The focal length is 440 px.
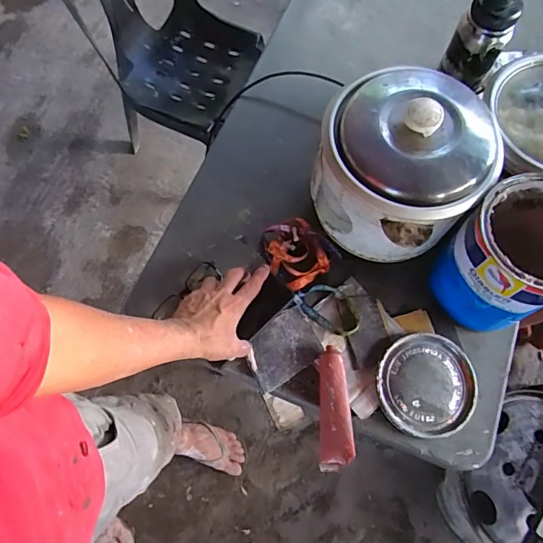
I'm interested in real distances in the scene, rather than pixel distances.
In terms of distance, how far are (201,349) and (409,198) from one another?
13.05 inches

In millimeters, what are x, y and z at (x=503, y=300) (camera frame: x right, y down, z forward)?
(314, 39, 597)

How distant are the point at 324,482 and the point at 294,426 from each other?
18.1cm

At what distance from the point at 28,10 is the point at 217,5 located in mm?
773

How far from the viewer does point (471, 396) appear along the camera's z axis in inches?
26.83

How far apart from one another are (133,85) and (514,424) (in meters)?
1.406

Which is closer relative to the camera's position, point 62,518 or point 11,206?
point 62,518

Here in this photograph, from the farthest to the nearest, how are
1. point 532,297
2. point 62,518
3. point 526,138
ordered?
1. point 526,138
2. point 532,297
3. point 62,518

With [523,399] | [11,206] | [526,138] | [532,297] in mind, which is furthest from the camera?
[11,206]

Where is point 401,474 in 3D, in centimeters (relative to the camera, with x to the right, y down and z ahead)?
(39.5, 61.7, 134.1)

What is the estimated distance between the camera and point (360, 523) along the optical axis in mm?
1292

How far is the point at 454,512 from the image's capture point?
1288mm

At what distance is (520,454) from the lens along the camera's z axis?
1.200 m

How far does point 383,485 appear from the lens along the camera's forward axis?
133.2cm

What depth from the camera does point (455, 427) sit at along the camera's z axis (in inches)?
26.34

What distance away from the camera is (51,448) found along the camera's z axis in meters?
0.426

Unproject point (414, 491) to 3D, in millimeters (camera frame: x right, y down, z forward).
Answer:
(427, 659, 1324)

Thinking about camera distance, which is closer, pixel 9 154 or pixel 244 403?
pixel 244 403

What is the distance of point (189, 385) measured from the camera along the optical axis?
135.2 centimetres

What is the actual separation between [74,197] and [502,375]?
1.392m

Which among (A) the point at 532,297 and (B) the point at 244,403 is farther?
(B) the point at 244,403

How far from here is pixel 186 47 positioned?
4.364 ft

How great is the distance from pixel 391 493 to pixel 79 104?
170.6 centimetres
